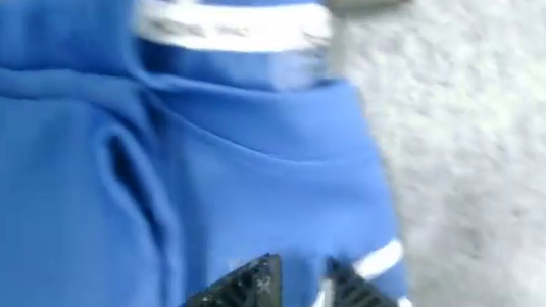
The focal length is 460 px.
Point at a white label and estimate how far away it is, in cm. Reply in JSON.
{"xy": [181, 21], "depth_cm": 13.4}
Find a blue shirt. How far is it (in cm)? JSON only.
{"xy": [142, 166], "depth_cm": 13.9}
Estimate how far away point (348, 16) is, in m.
0.155
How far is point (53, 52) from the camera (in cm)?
13.3
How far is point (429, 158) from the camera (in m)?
0.164
